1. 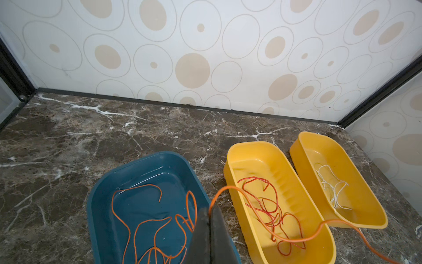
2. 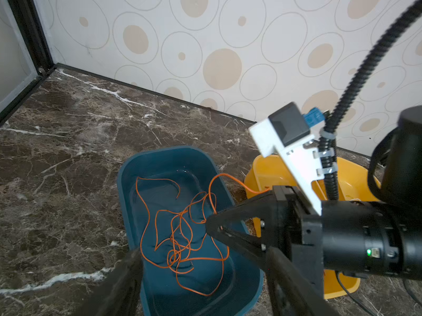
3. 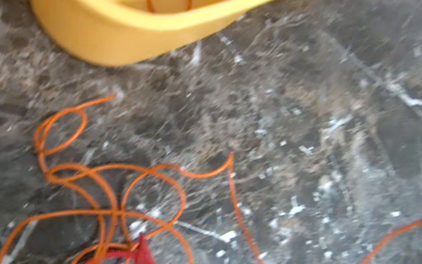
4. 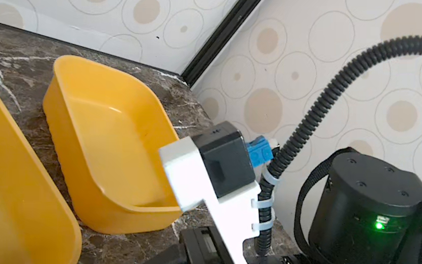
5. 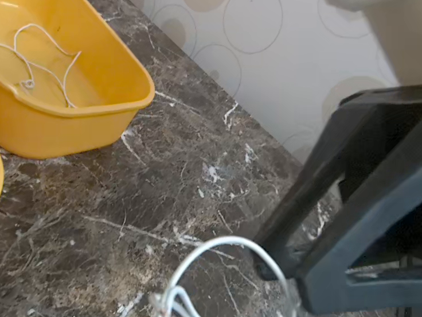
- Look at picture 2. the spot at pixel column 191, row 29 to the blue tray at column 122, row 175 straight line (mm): 348
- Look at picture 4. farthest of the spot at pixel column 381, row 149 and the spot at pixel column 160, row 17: spot at pixel column 160, row 17
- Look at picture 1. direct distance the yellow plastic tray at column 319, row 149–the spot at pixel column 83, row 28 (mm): 733
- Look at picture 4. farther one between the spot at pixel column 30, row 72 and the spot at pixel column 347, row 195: spot at pixel column 30, row 72
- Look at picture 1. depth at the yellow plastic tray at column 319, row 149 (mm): 498
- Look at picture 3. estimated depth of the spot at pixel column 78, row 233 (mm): 155
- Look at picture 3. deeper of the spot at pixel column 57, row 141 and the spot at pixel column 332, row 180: spot at pixel column 332, row 180
